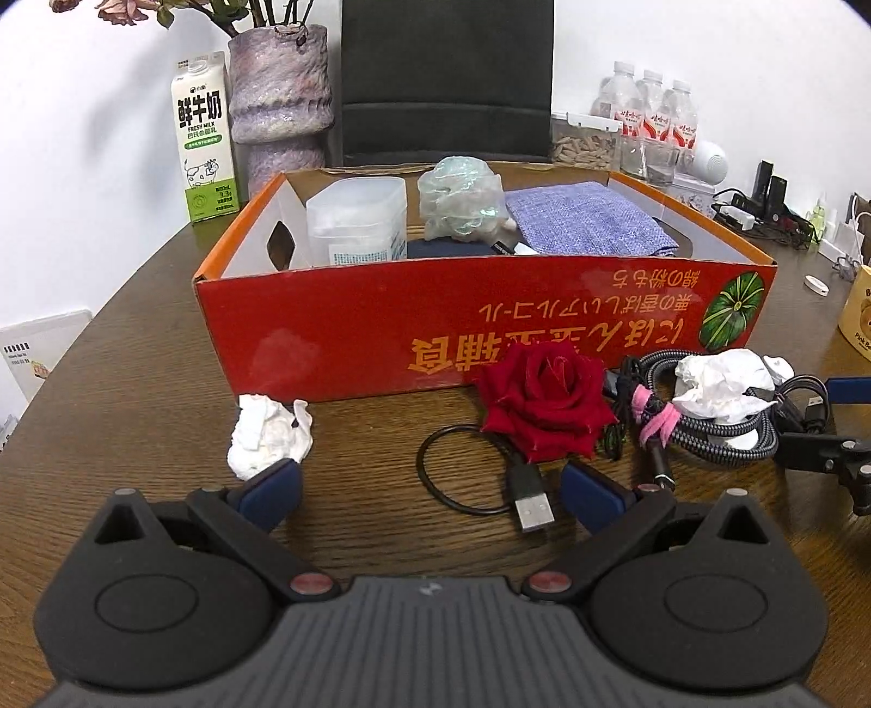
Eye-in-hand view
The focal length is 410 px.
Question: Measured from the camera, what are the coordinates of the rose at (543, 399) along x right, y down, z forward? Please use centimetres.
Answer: (4.4, 1.4, 15.6)

